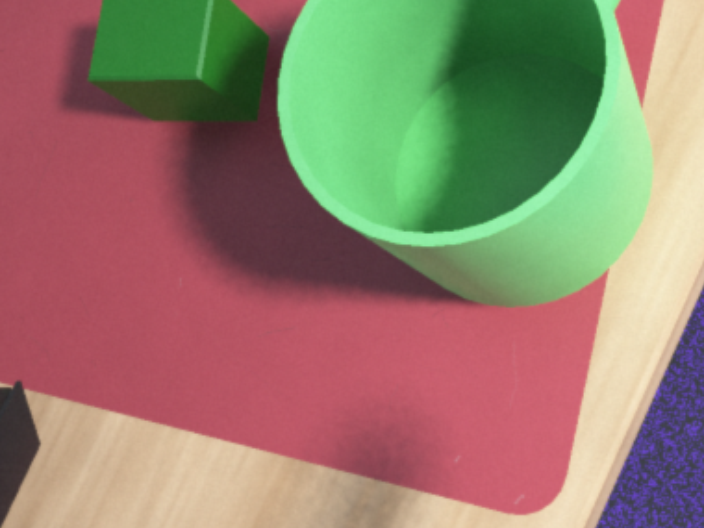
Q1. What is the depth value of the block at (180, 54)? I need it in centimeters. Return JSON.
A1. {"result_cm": 30.7}

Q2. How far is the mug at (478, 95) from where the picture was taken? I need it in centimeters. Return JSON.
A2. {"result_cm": 30.5}

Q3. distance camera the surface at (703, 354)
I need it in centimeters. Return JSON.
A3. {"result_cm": 102.9}

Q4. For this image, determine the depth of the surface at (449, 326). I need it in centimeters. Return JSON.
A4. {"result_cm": 29.7}

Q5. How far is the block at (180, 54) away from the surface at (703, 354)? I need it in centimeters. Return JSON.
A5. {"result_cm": 85.6}

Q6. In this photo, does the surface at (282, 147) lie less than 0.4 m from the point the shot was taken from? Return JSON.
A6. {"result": true}

